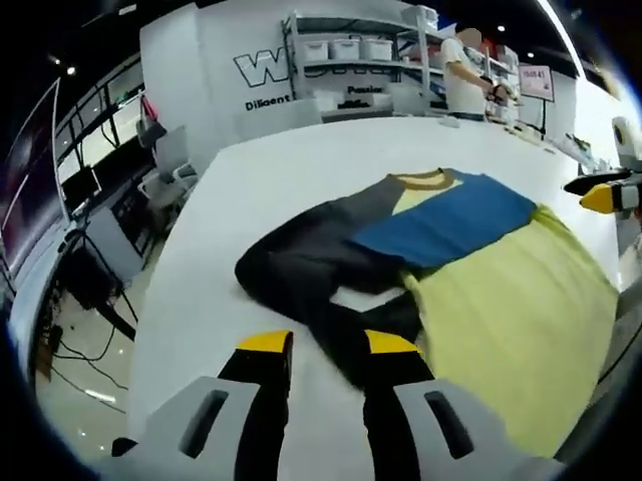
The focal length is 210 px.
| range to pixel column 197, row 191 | 44.2 centimeters. |
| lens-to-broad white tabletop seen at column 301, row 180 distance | 38.1 centimeters. |
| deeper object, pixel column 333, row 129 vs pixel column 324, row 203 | Pixel column 333, row 129. |
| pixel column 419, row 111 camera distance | 188.1 centimeters. |
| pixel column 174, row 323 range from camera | 16.9 centimeters. |
